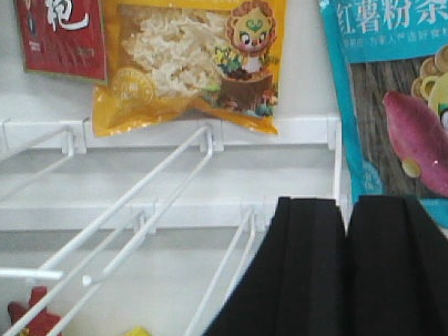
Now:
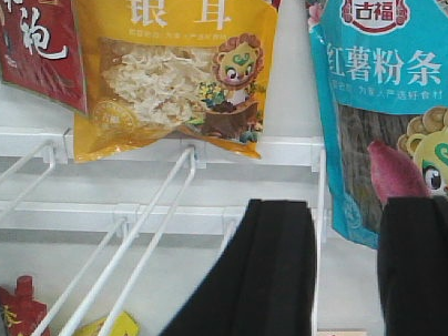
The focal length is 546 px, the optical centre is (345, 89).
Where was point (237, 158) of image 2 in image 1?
[254, 136]
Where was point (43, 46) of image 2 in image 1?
[66, 17]
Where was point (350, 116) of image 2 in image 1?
[364, 75]
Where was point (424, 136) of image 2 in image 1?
[437, 78]
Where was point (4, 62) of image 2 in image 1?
[28, 49]
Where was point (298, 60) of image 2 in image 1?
[310, 34]
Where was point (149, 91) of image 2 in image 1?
[166, 57]
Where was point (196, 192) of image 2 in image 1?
[214, 178]
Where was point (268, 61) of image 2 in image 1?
[281, 33]
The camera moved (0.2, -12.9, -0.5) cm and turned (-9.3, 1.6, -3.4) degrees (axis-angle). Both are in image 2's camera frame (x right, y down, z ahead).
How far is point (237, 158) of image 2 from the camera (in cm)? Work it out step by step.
In image 1: (254, 136)
Lens distortion: small
Without the rotation = (254, 136) rotated by (9.3, -1.6, 3.4) degrees = (238, 41)
Parallax in y = 41 - 158 = -117 px
Pixels from centre = 41 - 89 = -48 px
Depth = (focal length * move down - pixels from centre * move ahead) / parallax = (546 * (-12.9) - (-48) * (-0.5)) / (-117) = (-7043.4 - 24) / (-117) = -7067.4 / (-117) = 60.4 cm
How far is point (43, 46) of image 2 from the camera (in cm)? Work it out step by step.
In image 1: (66, 17)
Lens distortion: small
Without the rotation = (66, 17) rotated by (9.3, -1.6, 3.4) degrees = (43, -96)
Parallax in y = -96 - 46 = -142 px
Pixels from centre = -96 - 89 = -185 px
Depth = (focal length * move down - pixels from centre * move ahead) / parallax = (546 * (-12.9) - (-185) * (-0.5)) / (-142) = (-7043.4 - 92.5) / (-142) = -7135.9 / (-142) = 50.3 cm
